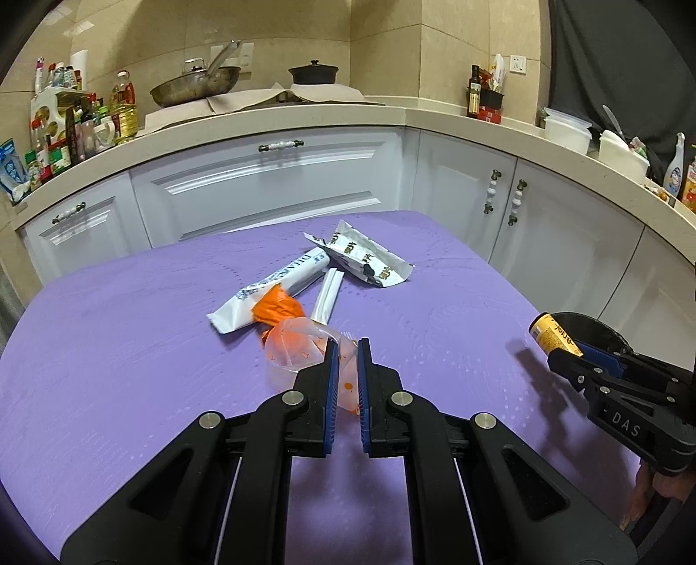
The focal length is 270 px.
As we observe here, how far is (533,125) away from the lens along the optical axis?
2.588 feet

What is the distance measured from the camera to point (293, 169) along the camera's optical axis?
68.0 cm

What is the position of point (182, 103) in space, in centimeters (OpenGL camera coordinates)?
(-50.7, 54.1, -56.0)

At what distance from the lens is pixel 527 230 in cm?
54.3

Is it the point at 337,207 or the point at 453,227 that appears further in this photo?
the point at 337,207

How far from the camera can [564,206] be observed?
43.1 cm

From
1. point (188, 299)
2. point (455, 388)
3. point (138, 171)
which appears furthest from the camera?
point (138, 171)

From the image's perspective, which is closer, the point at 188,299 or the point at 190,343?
the point at 190,343

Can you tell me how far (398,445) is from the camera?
6.6cm

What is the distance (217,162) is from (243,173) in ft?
0.253

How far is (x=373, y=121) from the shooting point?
2.267ft

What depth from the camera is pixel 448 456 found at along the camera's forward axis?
54mm

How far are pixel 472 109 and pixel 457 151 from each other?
39.9 cm

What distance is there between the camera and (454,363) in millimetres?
201

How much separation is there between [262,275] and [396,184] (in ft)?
2.415

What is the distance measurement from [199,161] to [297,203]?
30.7cm

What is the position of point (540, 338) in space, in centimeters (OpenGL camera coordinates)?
(15.1, -4.5, -17.1)
